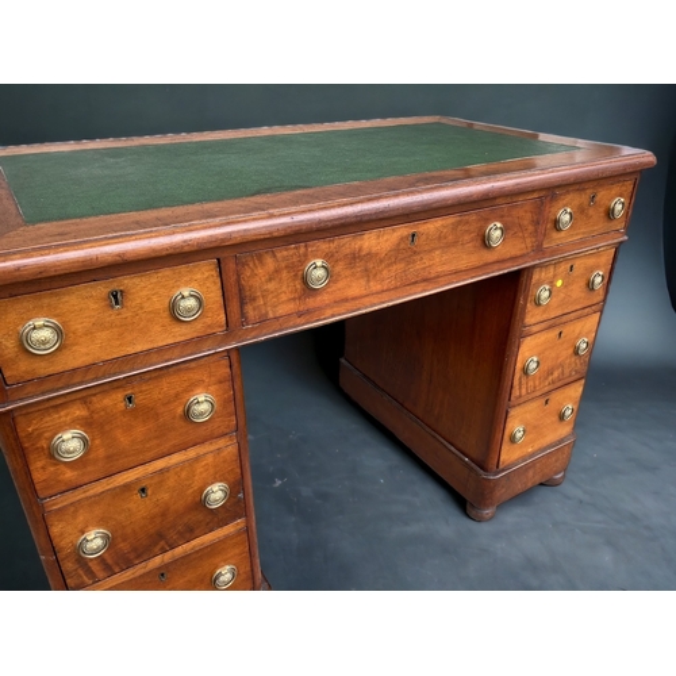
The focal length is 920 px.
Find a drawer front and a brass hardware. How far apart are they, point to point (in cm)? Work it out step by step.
Drawer front: pixel (380, 260), depth ≈ 137.5 cm
Brass hardware: pixel (42, 335), depth ≈ 113.8 cm
Offset in the image plane ≈ 44.6 cm
Depth offset = 137.5 - 113.8 = 23.7 cm
Total distance = sqrt(offset in the image plane^2 + depth offset^2) = sqrt(44.6^2 + 23.7^2) = 50.5 cm
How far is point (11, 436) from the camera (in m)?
1.18
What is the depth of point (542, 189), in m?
1.51
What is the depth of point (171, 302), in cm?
121.3
